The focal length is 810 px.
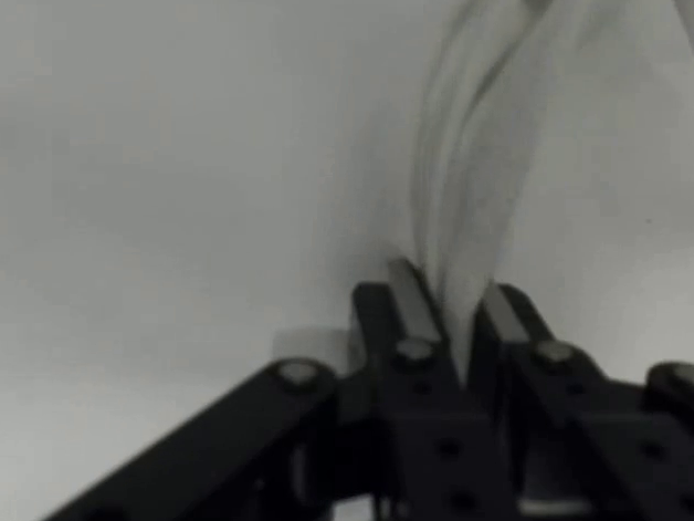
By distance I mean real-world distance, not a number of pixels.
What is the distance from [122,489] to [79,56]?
0.14 meters

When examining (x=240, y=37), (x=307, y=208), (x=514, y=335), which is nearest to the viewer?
(x=514, y=335)

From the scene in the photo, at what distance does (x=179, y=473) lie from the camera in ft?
0.32

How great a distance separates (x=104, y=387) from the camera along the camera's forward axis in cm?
23.7

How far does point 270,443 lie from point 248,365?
0.14 meters

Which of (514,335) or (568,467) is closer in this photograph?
(568,467)

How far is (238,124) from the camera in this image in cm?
21.7

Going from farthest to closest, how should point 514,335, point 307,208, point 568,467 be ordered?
point 307,208 > point 514,335 > point 568,467

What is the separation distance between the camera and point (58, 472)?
0.800 feet

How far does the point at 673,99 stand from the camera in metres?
0.22

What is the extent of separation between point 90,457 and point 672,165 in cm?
18.9

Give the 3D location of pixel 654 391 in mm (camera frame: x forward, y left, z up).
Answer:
(127, -46, -20)

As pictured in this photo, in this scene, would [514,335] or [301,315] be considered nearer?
[514,335]

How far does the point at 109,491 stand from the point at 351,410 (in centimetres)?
4.1

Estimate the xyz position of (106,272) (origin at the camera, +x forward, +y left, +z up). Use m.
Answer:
(0.224, 0.068, -0.003)

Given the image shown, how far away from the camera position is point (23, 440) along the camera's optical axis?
0.779 feet

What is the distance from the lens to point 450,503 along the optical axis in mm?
91

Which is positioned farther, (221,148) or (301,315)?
(301,315)

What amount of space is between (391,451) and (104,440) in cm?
16.3

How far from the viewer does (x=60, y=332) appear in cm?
22.7

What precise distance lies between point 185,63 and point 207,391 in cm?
9.8

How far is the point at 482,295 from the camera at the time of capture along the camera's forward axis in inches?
6.10

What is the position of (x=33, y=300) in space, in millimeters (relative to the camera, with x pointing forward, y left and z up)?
(222, 88, -11)
